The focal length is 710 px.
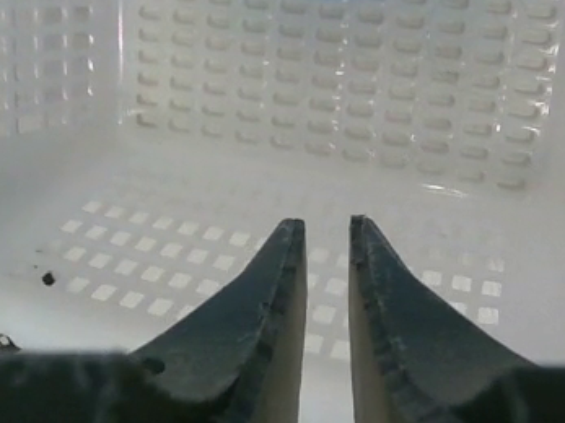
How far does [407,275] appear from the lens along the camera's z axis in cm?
10.6

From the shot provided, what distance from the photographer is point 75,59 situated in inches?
11.98

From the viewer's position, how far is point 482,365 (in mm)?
73

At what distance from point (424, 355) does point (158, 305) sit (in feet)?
0.614

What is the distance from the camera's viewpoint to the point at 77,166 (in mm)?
319

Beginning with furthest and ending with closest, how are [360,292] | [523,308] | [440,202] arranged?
[440,202] > [523,308] > [360,292]

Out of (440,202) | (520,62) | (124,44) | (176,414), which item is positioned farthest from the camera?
(124,44)

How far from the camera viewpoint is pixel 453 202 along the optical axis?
0.283 metres

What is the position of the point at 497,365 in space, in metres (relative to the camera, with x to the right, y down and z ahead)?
(0.022, 0.016, 0.073)

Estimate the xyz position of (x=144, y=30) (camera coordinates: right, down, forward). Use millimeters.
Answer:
(-60, -79, 304)

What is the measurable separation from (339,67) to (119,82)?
102 millimetres

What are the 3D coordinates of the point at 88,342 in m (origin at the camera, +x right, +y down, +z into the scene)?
(-0.063, 0.042, 0.241)

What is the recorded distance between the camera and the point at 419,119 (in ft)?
0.910

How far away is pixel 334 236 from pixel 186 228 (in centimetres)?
6.0

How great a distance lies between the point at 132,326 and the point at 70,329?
2.0cm

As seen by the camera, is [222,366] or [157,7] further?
[157,7]

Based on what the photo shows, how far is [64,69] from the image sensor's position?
0.303m

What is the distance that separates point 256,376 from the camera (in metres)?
0.072

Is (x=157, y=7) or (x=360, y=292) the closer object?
(x=360, y=292)

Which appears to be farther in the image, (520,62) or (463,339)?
(520,62)

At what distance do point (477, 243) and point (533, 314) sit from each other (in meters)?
0.047

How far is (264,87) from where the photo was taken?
294 mm
